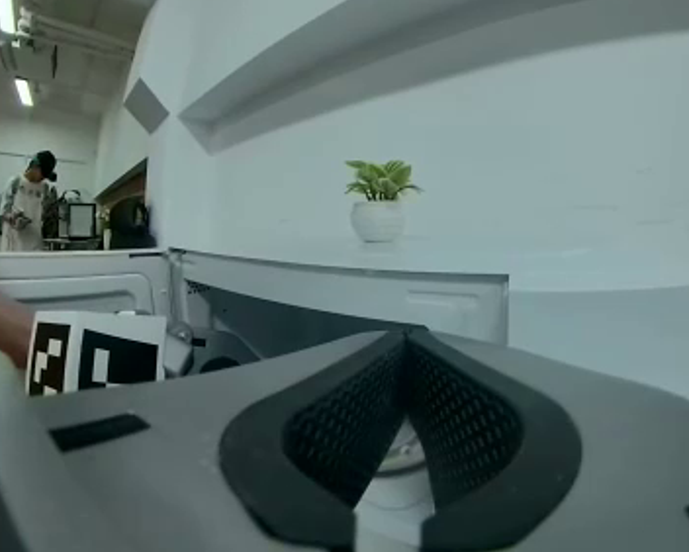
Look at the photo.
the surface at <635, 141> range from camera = 283 mm
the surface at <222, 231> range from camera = 1171 mm
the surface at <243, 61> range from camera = 691 mm
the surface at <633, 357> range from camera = 85 mm
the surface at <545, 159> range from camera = 388 mm
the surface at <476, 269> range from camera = 143 mm
